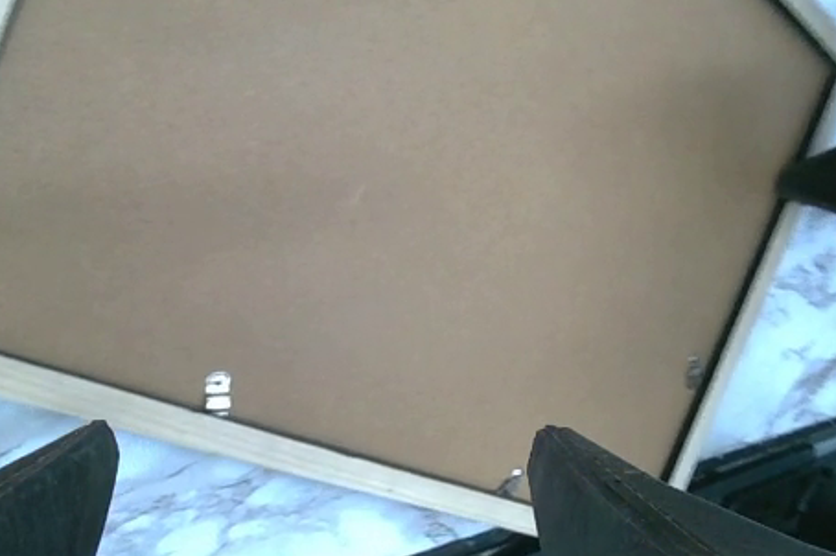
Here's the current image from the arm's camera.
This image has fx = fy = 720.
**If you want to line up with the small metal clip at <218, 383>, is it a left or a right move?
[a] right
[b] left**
b

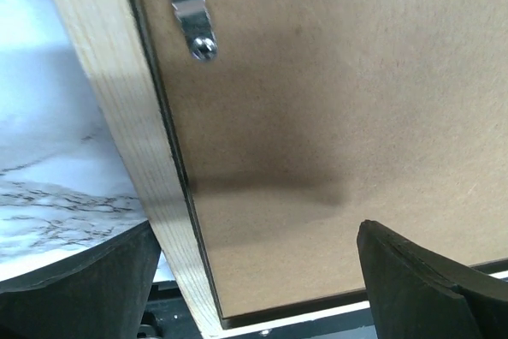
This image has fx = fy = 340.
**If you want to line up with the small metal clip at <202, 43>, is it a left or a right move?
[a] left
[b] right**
a

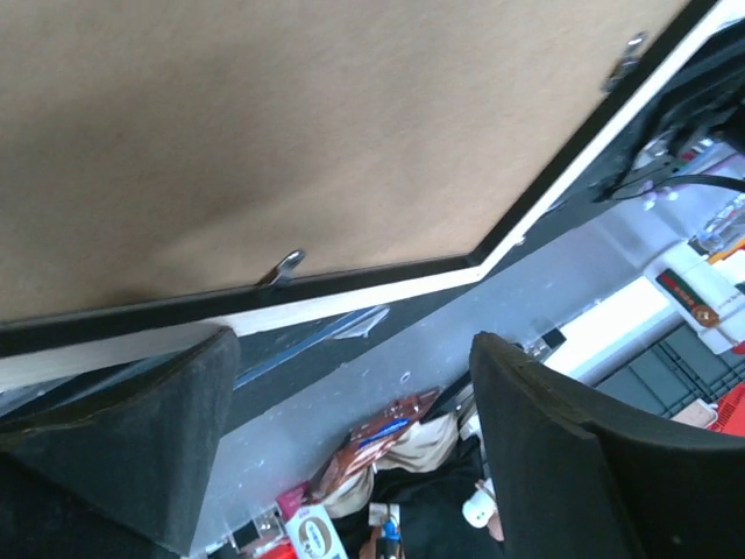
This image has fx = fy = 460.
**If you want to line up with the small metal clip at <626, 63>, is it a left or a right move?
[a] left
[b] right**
b

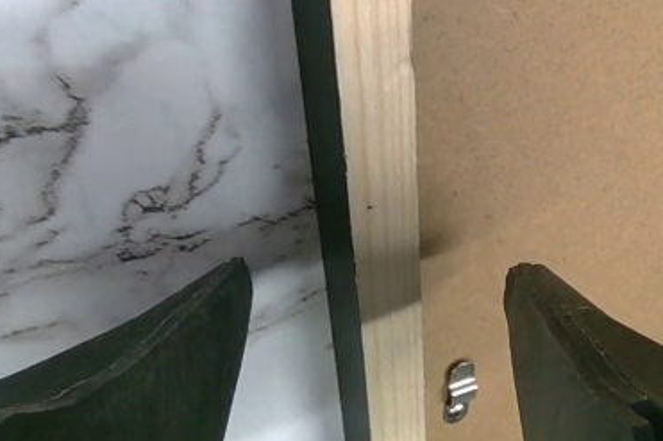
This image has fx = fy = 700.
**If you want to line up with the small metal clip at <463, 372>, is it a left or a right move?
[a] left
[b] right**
b

